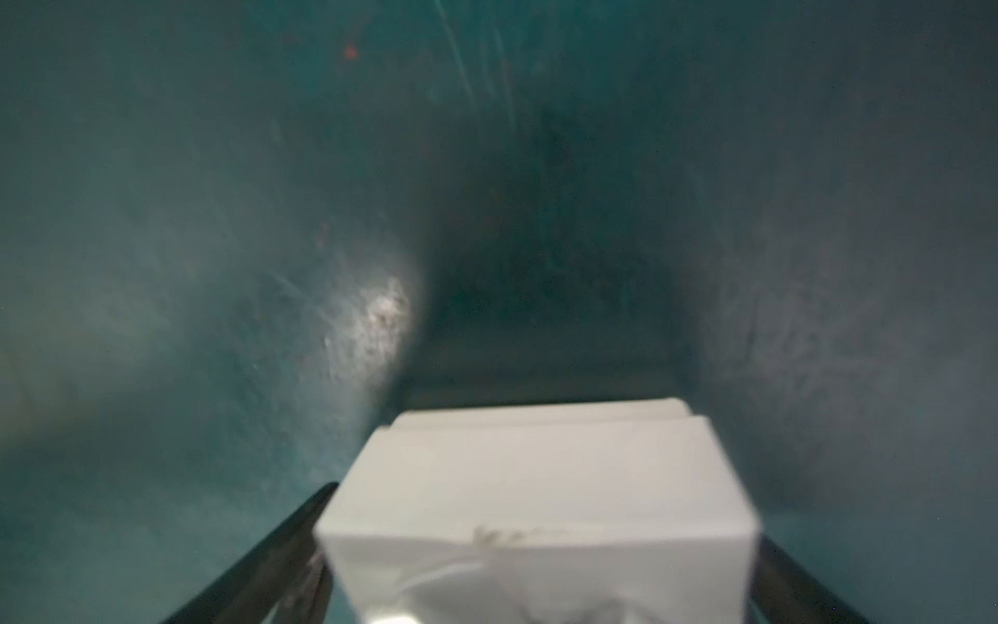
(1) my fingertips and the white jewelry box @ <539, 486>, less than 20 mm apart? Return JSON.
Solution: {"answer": false}
